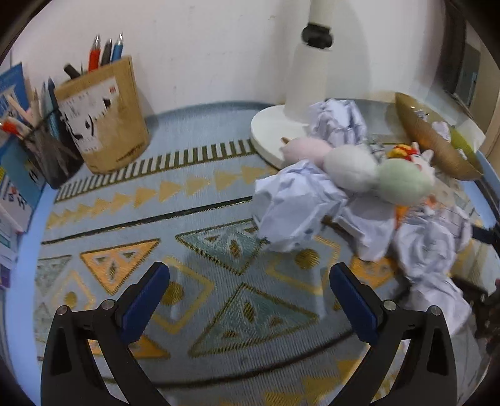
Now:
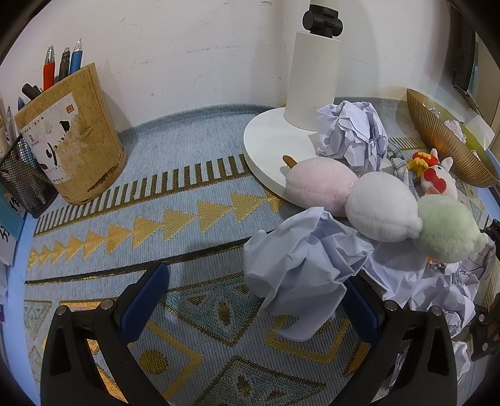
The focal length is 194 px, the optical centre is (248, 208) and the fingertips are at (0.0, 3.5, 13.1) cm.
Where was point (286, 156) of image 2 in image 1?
[283, 138]
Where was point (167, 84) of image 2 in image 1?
[189, 80]
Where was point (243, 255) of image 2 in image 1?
[251, 207]
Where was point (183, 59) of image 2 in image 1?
[204, 60]
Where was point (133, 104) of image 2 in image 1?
[158, 94]
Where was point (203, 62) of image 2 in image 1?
[220, 64]
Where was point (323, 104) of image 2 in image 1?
[315, 102]
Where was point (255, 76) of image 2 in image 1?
[261, 78]
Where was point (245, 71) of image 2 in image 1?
[254, 73]
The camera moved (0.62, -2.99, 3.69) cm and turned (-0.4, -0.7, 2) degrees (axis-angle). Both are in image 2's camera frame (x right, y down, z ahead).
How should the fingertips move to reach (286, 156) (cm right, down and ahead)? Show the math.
Match in image 1: (283, 138)
Lens distortion: too large to triangulate
Depth by eye ≈ 14.1 cm
Right of the camera ≈ 2.9 cm
Down from the camera ≈ -4.0 cm
From the fingertips = (right, down, depth) - fingertips = (2.9, -4.0, 14.1) - (0.0, 3.5, 13.1) = (2.9, -7.5, 1.0) cm
Would closing now pinch that exact spot? no
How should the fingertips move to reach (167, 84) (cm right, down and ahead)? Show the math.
Match in image 1: (189, 80)
Lens distortion: too large to triangulate
Depth by eye ≈ 15.9 cm
Right of the camera ≈ -8.5 cm
Down from the camera ≈ -13.1 cm
From the fingertips = (right, down, depth) - fingertips = (-8.5, -13.1, 15.9) - (0.0, 3.5, 13.1) = (-8.5, -16.6, 2.8) cm
Would closing now pinch that exact spot? no
